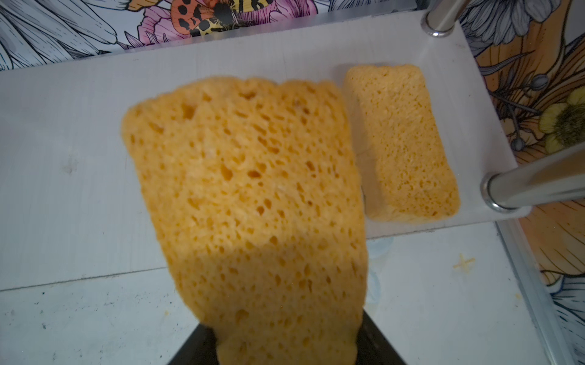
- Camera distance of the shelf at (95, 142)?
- 18.3cm
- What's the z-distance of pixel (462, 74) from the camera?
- 18.7cm
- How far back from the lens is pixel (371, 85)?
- 15.1cm
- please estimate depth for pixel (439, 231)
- 21.9cm
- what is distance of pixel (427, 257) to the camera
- 21.3cm
